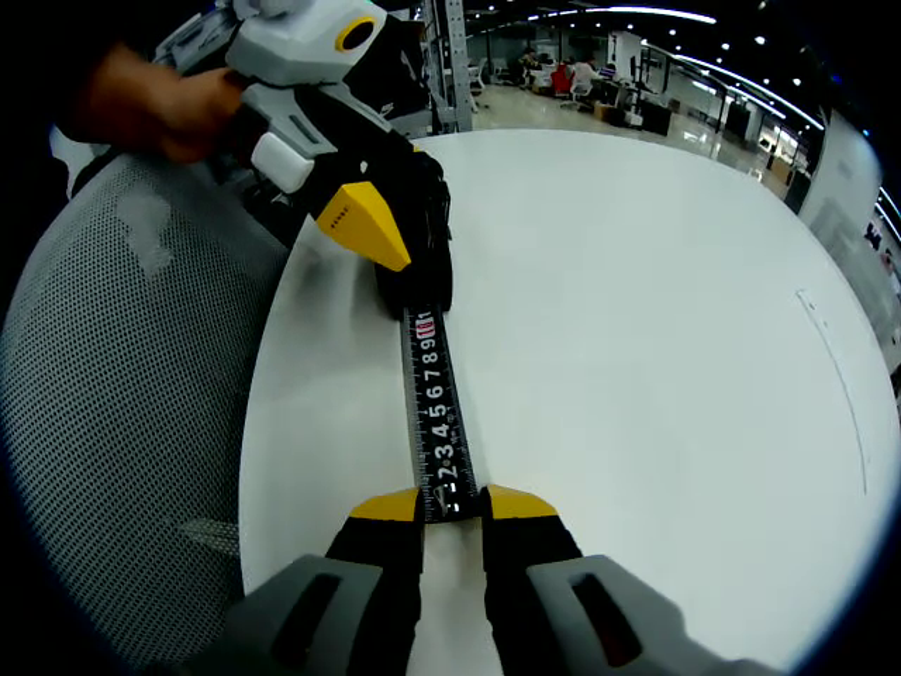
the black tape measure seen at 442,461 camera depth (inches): 4.6
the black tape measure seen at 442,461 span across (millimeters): 23
